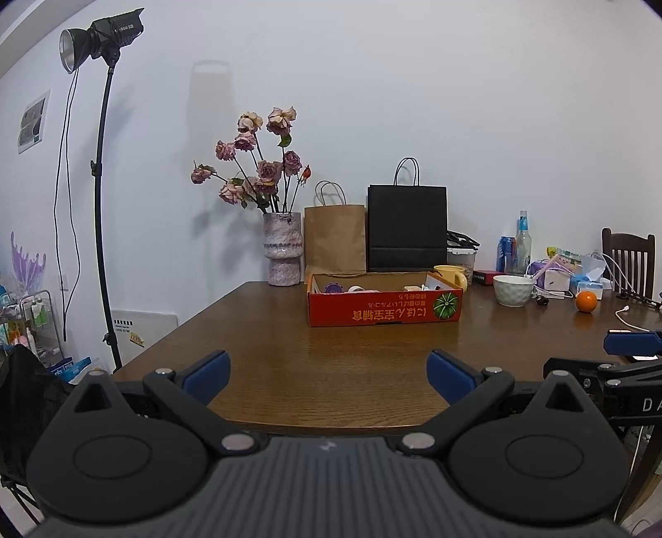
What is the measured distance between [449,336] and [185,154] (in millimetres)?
1122

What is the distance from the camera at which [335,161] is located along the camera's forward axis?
103.4cm

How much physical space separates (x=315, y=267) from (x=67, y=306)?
1368 mm

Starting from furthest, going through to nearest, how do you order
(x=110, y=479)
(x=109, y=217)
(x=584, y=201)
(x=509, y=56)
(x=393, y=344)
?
1. (x=109, y=217)
2. (x=584, y=201)
3. (x=509, y=56)
4. (x=393, y=344)
5. (x=110, y=479)

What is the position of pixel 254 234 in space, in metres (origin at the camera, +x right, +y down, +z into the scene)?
(-0.275, -0.152, 1.104)

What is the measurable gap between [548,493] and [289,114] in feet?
2.795

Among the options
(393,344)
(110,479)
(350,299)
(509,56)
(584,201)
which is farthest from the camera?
(584,201)

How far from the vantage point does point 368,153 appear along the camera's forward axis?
40.16 inches

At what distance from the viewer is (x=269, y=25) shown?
940 mm

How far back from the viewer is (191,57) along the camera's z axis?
0.983 metres

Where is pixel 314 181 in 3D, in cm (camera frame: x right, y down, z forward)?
(-5.3, -33.3, 105.2)

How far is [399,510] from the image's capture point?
0.040 metres

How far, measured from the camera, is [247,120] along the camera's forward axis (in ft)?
2.657

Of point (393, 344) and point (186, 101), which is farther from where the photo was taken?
point (186, 101)

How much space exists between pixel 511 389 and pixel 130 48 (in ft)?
5.938

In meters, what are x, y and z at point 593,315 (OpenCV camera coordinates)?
(0.681, 0.103, 0.576)

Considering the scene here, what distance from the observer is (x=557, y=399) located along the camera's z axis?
73 millimetres

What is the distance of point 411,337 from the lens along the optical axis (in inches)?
21.78

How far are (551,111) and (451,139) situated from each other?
0.529 metres

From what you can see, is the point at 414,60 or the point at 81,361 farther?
the point at 81,361

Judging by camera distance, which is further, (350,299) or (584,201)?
(584,201)

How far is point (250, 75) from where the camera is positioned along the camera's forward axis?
3.248 ft

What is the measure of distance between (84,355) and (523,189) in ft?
7.475
